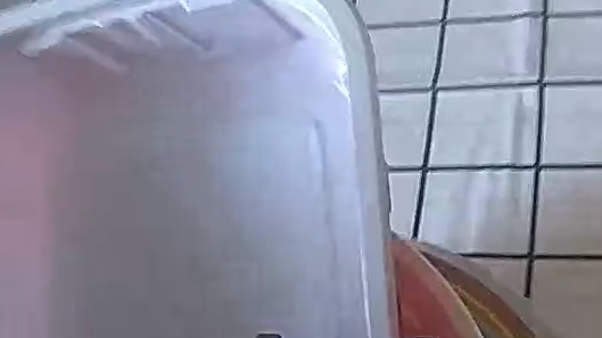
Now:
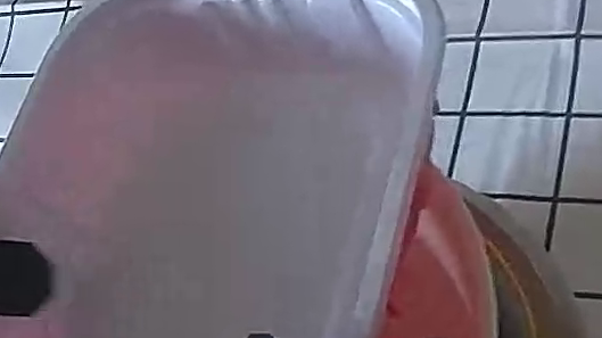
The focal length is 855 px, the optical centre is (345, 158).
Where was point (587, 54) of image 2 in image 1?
[552, 101]
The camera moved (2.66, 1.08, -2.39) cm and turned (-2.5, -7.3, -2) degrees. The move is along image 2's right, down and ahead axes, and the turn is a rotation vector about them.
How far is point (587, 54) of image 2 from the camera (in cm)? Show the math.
Match in image 1: (552, 101)
Lens distortion: too large to triangulate
Depth: about 36.6 cm
